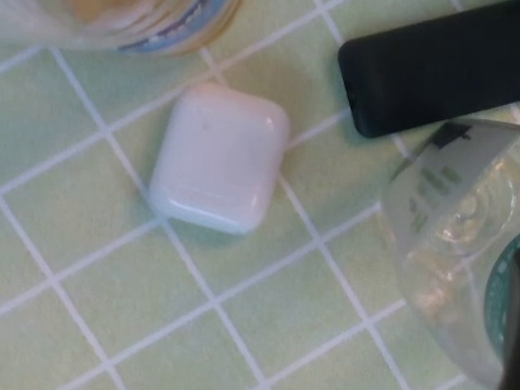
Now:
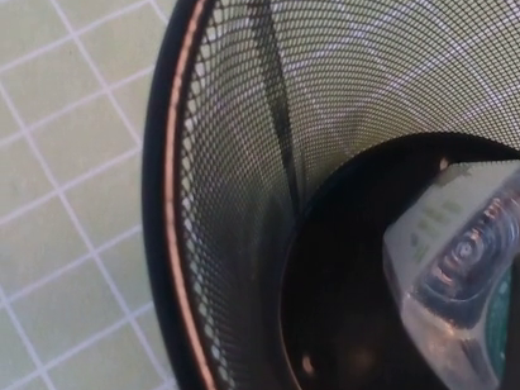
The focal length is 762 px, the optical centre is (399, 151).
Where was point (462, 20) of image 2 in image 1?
out of view
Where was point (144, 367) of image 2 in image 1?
out of view
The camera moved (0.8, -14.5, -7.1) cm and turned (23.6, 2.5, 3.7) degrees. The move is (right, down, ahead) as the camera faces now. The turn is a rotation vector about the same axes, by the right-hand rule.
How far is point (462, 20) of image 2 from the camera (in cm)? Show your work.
In image 1: out of view, so can't triangulate
Depth ≈ 48.3 cm
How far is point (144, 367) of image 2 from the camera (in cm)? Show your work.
In image 1: out of view, so can't triangulate
Depth ≈ 39.4 cm
